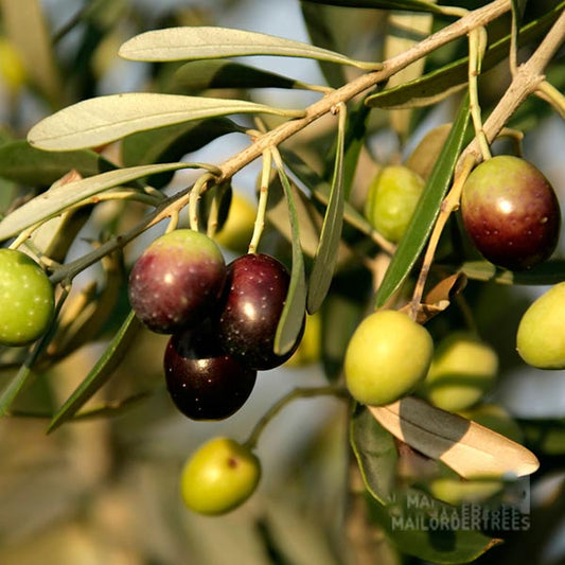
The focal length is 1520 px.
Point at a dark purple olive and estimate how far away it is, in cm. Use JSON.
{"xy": [253, 311], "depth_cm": 27.5}
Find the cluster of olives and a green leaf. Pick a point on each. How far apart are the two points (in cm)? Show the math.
Cluster of olives: at (209, 318), depth ≈ 29.1 cm
Green leaf: at (131, 118), depth ≈ 28.8 cm
Difference in the image plane ≈ 4.1 cm
Depth difference = 29.1 - 28.8 = 0.3 cm
Total distance = √(difference in the image plane² + depth difference²) = √(4.1² + 0.3²) = 4.1 cm
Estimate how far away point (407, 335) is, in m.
0.284
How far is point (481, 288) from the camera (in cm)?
42.9
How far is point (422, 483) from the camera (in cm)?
37.7
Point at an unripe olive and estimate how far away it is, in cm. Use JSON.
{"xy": [177, 281], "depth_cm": 26.9}
